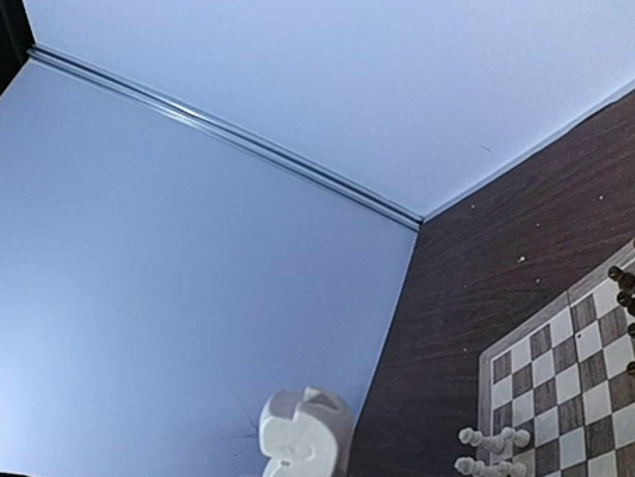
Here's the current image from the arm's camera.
Prompt: The point at column 49, row 139 or the point at column 627, row 209, farther from camera?
Response: the point at column 49, row 139

Prompt: is the point at column 536, row 286 further away than 30 centimetres from cam
Response: yes

Prompt: What distance is the point at column 382, row 38 from the camera at? Round it.
Response: 62 centimetres

Prompt: How much is the distance from the point at column 283, row 111 to the point at column 49, row 139? Round it.
Response: 47 centimetres

Prompt: Checking: how far is the point at column 378, row 120 from the point at column 365, row 126? Round it.
Response: 4 centimetres

Prompt: Let me know the depth of the point at column 365, row 126. Round it.
Response: 81 centimetres

